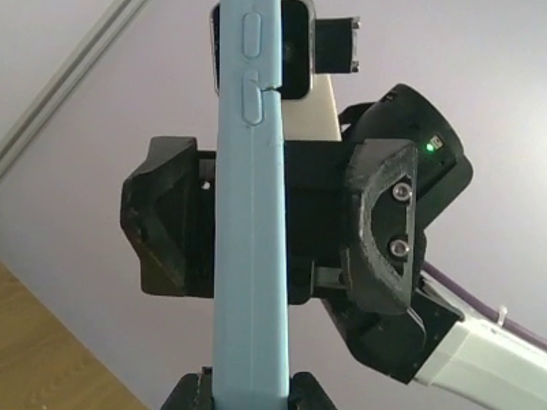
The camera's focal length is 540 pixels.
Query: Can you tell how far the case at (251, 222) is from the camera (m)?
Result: 0.092
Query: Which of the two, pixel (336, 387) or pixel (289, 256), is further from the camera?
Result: pixel (336, 387)
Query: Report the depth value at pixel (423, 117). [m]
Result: 0.293
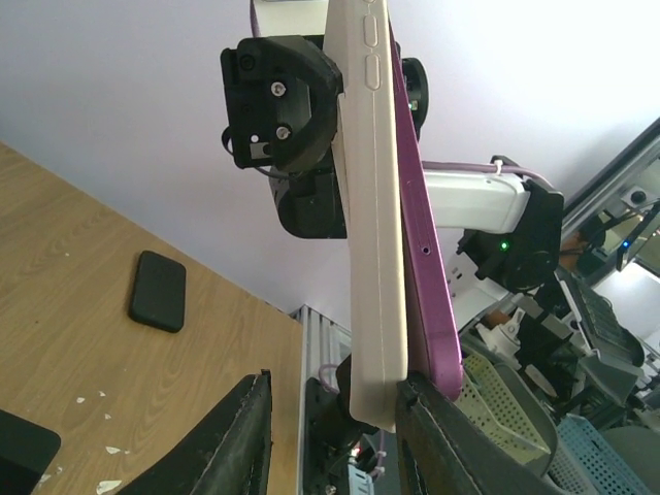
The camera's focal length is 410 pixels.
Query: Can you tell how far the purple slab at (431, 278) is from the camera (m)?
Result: 0.100
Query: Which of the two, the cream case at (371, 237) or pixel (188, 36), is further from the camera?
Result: pixel (188, 36)
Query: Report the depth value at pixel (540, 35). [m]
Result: 0.642
